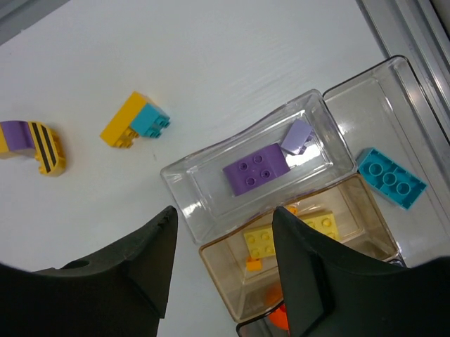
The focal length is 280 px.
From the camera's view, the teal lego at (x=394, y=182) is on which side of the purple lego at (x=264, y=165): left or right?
right

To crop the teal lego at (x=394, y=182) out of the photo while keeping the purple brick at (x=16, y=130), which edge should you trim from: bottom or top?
bottom

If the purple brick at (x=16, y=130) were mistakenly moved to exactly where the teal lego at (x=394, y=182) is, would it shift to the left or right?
right

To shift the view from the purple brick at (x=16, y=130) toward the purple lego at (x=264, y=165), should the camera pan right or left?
right

